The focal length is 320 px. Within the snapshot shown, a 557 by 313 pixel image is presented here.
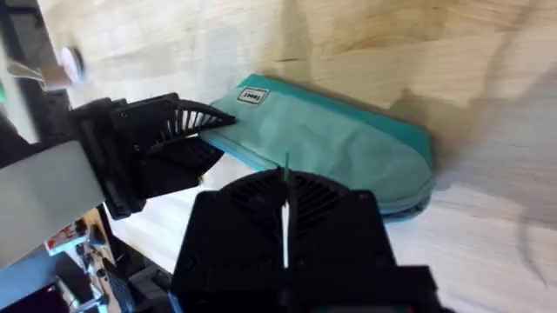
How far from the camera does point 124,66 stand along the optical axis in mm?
592

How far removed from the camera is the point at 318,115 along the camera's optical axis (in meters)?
0.284

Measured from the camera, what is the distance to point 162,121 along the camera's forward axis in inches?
11.20

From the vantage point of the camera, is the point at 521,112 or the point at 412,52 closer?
the point at 521,112

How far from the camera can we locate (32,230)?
0.738 ft

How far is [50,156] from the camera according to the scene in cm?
24.6

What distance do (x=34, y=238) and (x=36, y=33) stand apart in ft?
10.896

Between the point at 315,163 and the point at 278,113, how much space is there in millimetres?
72

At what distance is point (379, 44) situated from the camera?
268 millimetres

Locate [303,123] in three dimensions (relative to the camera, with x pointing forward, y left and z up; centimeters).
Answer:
(28.0, -1.9, 2.5)

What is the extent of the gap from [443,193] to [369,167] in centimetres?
8.1

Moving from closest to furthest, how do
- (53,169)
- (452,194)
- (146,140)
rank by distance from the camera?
(53,169)
(452,194)
(146,140)

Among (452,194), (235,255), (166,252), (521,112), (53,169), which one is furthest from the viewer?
(166,252)

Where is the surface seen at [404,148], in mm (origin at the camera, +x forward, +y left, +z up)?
(244, -94, 3)

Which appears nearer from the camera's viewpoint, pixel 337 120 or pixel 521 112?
pixel 521 112

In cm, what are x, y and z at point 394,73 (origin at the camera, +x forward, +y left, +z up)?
(26.7, -9.4, 6.6)

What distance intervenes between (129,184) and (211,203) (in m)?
0.171

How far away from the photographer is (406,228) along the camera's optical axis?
11.90 inches

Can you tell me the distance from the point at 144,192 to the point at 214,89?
0.620 ft

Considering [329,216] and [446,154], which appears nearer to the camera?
[329,216]

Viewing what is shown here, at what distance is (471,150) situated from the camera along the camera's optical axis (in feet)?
0.806

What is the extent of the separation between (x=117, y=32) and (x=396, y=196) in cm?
56.9

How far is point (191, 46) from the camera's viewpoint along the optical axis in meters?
0.441
